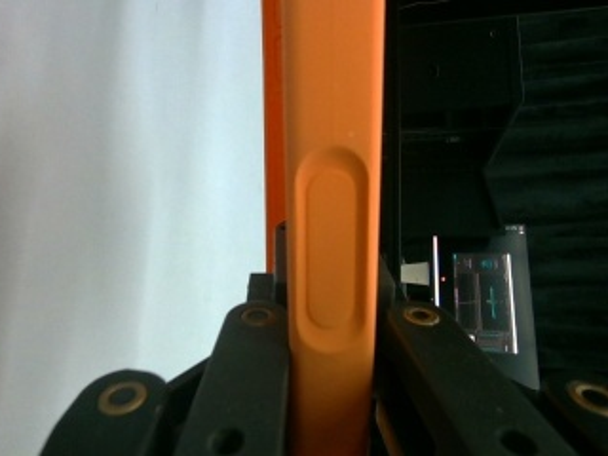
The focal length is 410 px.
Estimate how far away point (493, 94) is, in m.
1.456
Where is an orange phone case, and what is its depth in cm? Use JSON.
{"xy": [331, 27], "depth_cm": 5.0}
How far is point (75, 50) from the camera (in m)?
0.147
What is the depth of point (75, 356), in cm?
14.5
